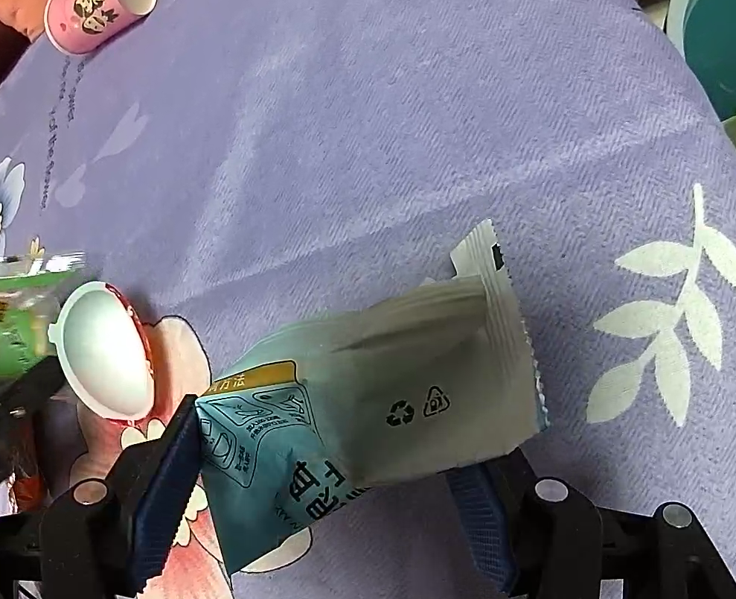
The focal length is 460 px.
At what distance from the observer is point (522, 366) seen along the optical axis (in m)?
0.077

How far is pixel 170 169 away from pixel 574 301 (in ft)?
0.671

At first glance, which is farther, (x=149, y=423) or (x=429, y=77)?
(x=149, y=423)

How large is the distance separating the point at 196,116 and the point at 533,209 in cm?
18.1

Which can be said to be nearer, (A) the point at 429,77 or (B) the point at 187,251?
(A) the point at 429,77

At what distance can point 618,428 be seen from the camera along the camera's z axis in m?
0.115

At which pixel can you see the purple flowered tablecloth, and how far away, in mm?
(366, 106), 172 mm

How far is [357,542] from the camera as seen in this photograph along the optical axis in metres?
0.143

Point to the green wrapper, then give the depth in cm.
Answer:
(13, 314), 18.9 cm

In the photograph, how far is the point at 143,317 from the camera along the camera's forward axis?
21.0cm

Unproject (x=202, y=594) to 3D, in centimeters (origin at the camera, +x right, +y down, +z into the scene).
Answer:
(-7.2, 13.6, 16.8)

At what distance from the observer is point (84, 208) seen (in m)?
0.263

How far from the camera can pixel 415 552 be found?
5.28 inches

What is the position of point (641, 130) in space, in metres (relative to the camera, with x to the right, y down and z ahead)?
(0.091, -0.054, 0.124)

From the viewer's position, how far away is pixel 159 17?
0.899ft

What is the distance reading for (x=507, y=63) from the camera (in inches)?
5.82

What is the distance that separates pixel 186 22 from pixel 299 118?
0.156 metres

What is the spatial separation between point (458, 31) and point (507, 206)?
0.258ft

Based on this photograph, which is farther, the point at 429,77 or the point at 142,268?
the point at 142,268
